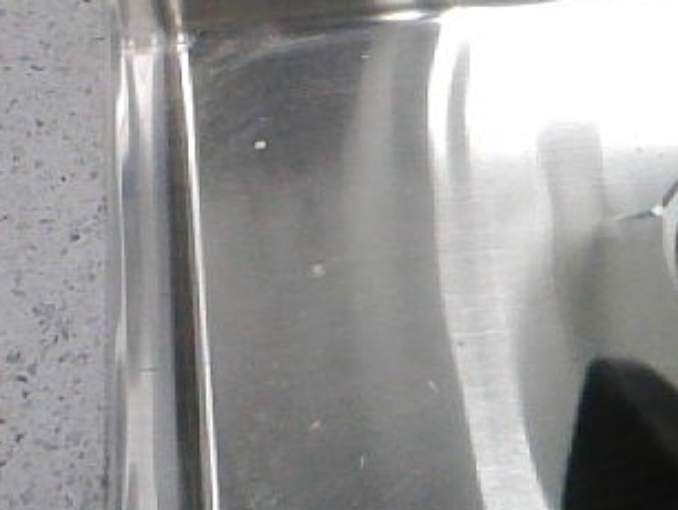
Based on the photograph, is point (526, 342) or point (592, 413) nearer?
point (592, 413)

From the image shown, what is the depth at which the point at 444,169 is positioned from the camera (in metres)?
0.530

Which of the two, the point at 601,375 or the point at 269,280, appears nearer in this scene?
the point at 601,375

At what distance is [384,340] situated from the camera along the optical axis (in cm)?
49.1

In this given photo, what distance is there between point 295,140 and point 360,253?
0.213 ft

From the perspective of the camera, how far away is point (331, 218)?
512 mm

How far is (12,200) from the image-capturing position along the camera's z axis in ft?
0.956

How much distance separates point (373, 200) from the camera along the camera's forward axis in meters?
0.519

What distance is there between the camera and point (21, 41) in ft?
1.027

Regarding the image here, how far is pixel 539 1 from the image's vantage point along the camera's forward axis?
57.0 centimetres

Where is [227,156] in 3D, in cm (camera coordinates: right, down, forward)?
(-5.3, -4.6, 51.9)

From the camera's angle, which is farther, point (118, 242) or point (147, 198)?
point (147, 198)

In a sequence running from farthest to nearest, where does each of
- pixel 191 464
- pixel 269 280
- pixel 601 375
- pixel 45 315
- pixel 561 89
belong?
pixel 561 89, pixel 269 280, pixel 191 464, pixel 45 315, pixel 601 375

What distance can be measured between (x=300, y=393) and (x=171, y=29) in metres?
0.189

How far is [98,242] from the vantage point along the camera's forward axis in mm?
288

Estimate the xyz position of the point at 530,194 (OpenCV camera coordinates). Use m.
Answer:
(0.090, -0.029, 0.530)

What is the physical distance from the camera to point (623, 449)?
10.9cm

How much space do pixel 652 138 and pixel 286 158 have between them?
179 millimetres

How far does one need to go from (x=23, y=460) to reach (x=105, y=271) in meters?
0.051

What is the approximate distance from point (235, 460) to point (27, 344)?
0.200m

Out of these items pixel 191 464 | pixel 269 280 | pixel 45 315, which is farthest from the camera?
pixel 269 280

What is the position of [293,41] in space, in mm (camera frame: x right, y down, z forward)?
(-22, -108, 549)

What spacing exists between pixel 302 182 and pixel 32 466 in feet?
0.894
